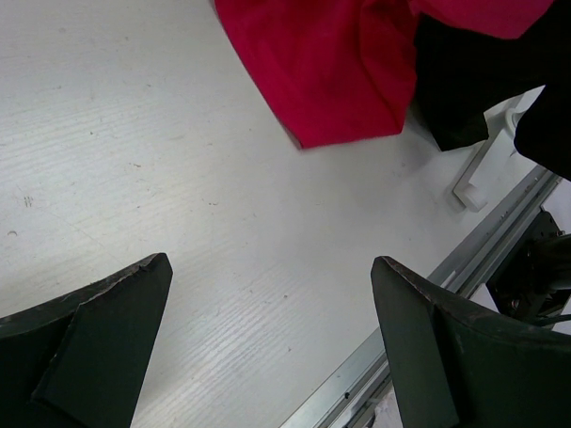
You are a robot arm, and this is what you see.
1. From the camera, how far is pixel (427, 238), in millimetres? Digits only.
380
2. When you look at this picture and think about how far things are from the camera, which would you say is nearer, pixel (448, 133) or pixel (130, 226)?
pixel (130, 226)
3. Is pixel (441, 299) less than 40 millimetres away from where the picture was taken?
No
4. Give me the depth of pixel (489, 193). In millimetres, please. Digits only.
468
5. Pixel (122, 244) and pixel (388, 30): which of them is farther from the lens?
pixel (388, 30)
